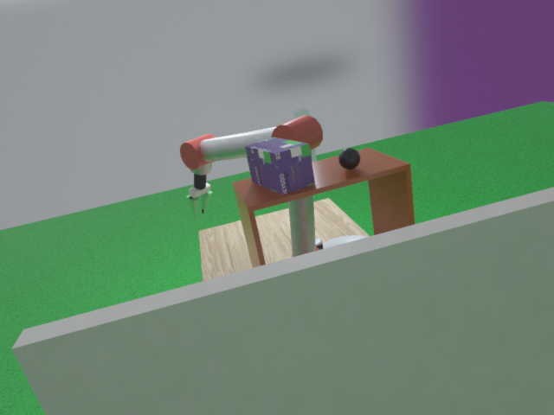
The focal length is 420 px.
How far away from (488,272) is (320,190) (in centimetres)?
41.8

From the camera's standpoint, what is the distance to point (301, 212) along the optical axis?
3.843 feet

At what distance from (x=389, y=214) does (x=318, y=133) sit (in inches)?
13.74

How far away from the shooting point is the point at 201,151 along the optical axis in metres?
1.348

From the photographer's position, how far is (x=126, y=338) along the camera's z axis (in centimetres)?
26.6

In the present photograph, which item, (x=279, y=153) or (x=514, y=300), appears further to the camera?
(x=279, y=153)

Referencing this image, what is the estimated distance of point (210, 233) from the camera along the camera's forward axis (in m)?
1.940

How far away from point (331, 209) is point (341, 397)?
163.0cm

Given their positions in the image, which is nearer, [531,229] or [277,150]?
[531,229]

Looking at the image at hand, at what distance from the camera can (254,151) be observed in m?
0.756

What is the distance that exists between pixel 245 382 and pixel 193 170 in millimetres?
1177

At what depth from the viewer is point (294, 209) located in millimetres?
1174

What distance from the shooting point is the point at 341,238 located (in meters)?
1.596

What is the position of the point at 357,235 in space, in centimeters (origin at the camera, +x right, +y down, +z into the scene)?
(30.9, 10.7, 158.5)

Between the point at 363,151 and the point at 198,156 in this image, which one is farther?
the point at 198,156

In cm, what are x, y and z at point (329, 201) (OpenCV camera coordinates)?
(25.7, -3.2, 203.8)

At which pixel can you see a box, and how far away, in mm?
[280,164], 692 mm

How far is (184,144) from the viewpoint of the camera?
136.3 centimetres

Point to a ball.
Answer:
(349,158)
